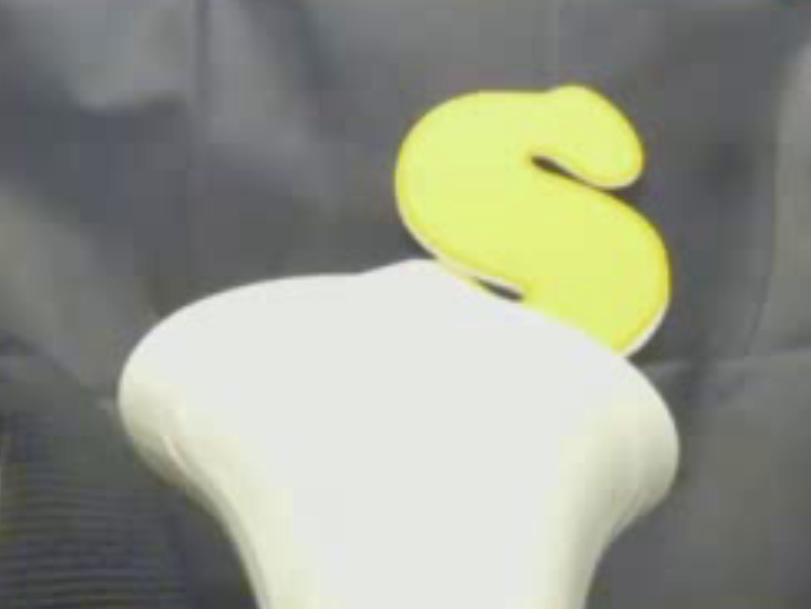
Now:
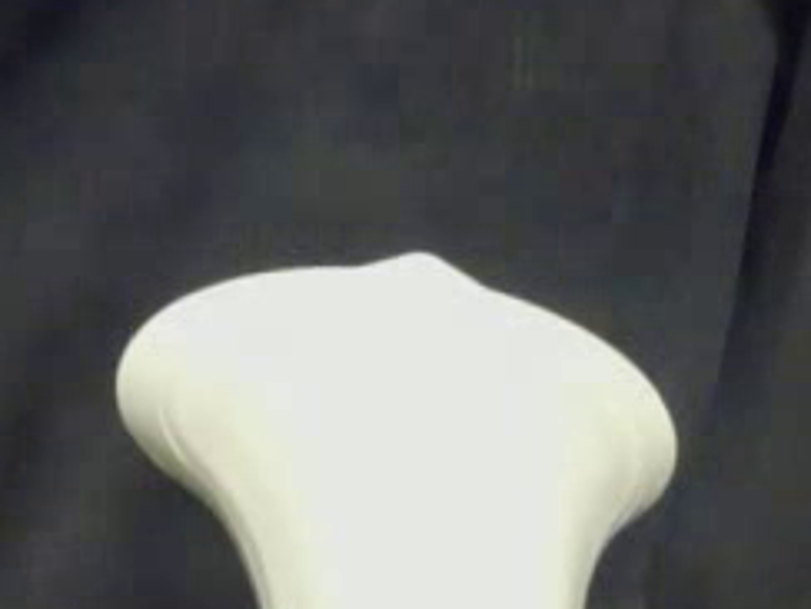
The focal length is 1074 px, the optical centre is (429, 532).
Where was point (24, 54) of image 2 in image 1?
out of view
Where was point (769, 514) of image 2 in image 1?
out of view
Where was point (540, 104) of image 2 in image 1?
out of view
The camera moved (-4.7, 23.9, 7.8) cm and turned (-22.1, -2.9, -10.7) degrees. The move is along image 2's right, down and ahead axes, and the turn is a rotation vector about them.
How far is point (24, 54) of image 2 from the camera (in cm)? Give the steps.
Same point in image 1: out of view, so can't triangulate
Depth by eye ≈ 19.8 cm
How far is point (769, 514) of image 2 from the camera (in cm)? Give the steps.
Same point in image 1: out of view, so can't triangulate
Depth by eye ≈ 78.4 cm
